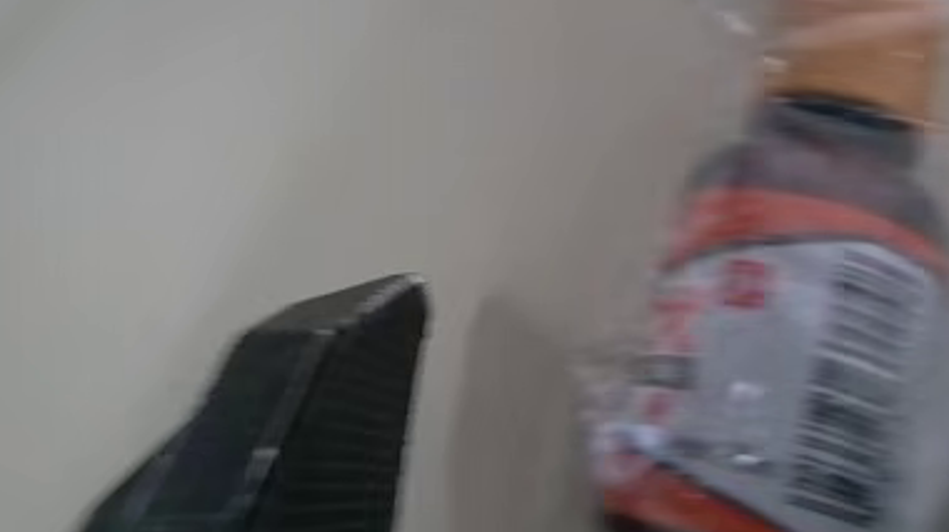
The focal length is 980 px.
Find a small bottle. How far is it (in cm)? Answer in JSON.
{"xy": [750, 455], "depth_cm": 8.0}
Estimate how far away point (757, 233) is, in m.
0.089
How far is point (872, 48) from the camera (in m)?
0.102
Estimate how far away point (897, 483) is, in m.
0.081
